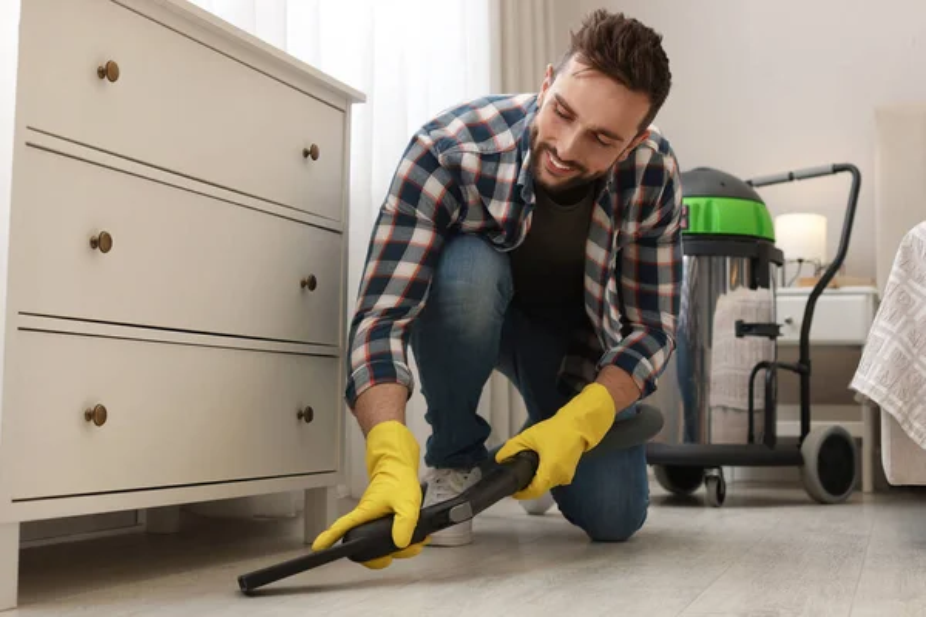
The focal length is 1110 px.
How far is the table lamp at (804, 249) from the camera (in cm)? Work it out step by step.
Edges: (792, 212), (792, 285)
Physical size ≈ 21.5 cm
Apparent size = 285 − 212 = 73 px
Distance from the camera = focal length × physical size ÷ apparent size = 1110 × 21.5 ÷ 73 = 326.9 cm
